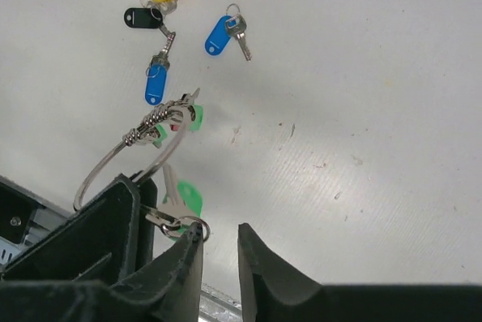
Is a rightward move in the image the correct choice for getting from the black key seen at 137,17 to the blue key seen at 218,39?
Yes.
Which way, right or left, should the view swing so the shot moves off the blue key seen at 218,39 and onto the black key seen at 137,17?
Left.
